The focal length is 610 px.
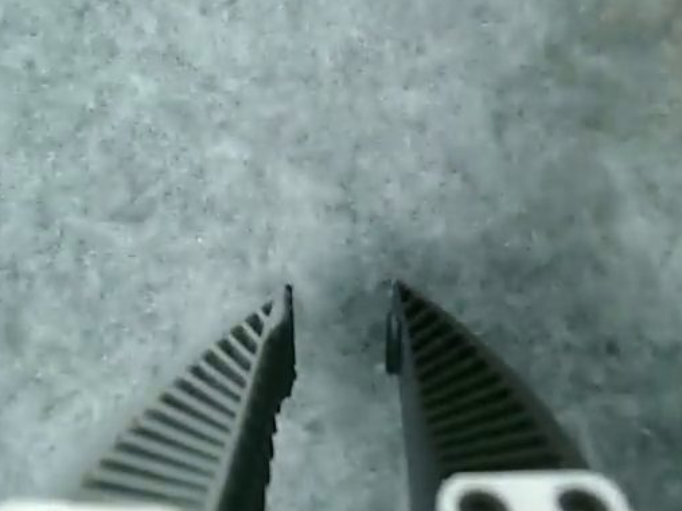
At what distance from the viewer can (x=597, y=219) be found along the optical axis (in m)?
0.136

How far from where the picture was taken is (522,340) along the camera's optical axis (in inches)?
5.32

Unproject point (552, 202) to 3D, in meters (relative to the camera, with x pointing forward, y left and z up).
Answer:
(0.138, -0.048, 0.012)

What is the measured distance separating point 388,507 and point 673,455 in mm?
61

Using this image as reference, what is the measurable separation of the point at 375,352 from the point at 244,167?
0.054 m

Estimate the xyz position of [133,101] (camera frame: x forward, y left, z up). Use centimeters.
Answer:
(15.4, 5.2, 3.9)

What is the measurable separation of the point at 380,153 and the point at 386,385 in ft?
0.174

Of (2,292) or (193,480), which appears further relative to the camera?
(2,292)

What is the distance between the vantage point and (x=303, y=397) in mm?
140

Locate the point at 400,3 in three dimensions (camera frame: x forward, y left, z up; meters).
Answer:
(0.147, -0.014, 0.061)

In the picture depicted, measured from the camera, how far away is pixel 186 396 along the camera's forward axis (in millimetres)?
97

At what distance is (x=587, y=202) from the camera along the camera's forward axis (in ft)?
0.449

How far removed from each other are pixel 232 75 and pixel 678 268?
11.3 centimetres

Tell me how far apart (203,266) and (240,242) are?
0.034ft

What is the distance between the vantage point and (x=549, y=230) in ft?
0.450

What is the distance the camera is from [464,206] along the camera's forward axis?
0.456 ft

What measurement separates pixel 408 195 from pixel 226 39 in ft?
0.200

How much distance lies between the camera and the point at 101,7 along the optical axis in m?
0.159

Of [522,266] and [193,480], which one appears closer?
[193,480]

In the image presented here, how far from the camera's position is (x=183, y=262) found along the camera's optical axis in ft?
0.483
